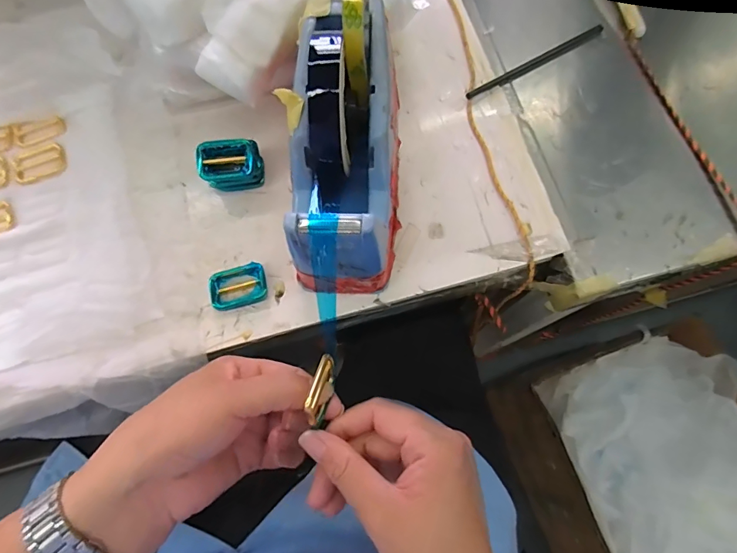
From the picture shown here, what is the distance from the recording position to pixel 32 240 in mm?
371

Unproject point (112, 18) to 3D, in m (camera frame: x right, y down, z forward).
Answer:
(-0.199, -0.201, 0.340)

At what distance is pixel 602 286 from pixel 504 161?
0.417 feet

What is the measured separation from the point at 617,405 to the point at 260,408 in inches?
25.33

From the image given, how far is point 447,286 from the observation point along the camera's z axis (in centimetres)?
34.6

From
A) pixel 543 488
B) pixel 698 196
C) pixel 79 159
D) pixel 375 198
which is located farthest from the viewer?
pixel 543 488

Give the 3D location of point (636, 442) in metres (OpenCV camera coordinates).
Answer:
(0.409, 0.253, 0.665)

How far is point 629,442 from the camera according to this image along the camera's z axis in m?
0.67

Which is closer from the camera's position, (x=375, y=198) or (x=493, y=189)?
(x=375, y=198)

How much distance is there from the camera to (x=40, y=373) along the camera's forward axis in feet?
1.08

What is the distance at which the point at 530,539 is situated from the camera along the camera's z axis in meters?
0.91

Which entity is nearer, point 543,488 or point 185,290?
point 185,290

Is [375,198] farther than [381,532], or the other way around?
[375,198]

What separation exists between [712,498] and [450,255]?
594 millimetres

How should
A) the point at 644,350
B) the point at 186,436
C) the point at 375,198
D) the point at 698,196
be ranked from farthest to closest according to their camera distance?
the point at 644,350
the point at 698,196
the point at 375,198
the point at 186,436

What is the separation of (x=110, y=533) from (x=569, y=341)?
914mm

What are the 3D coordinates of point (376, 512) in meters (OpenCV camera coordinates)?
(0.005, 0.134, 0.249)

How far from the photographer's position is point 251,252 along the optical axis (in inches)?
14.27

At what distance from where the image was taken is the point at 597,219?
0.35 metres

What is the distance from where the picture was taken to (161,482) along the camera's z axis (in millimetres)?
237

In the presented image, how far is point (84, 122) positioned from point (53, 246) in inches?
4.65

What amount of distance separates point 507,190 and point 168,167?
0.959 feet

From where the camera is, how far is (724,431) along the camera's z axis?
628 millimetres
